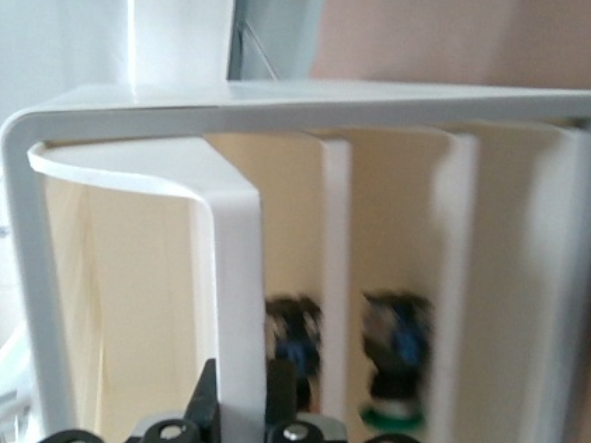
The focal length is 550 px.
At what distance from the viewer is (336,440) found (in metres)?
0.126

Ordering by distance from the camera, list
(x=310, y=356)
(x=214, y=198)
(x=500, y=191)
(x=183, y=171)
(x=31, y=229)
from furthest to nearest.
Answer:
(x=500, y=191)
(x=310, y=356)
(x=31, y=229)
(x=183, y=171)
(x=214, y=198)

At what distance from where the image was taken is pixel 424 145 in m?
0.281

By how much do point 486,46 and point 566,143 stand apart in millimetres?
132

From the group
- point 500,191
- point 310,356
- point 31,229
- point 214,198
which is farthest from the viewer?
point 500,191

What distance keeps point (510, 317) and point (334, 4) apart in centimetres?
44.4

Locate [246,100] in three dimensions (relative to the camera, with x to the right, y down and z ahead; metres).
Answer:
(-0.021, -0.051, 0.227)

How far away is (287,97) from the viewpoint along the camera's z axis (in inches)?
9.29

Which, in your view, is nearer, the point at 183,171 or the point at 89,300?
the point at 183,171

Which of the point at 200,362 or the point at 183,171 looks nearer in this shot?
the point at 183,171

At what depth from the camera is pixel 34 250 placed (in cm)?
20.6

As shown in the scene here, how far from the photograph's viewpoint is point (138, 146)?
192 mm

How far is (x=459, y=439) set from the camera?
1.258ft

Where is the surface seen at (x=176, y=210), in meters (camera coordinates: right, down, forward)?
(-0.074, -0.007, 0.335)

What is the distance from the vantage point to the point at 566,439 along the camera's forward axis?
335mm

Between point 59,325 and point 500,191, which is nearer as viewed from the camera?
point 59,325

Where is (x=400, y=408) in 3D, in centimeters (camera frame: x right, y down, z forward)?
(6.1, 10.8, 31.9)

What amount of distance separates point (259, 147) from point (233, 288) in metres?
0.147

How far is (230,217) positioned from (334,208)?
0.425 feet

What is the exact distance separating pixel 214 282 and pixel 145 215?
8.31 inches

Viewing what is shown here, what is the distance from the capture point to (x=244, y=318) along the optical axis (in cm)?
13.0

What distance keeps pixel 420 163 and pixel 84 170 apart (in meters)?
0.187

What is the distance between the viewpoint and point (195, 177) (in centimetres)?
14.0
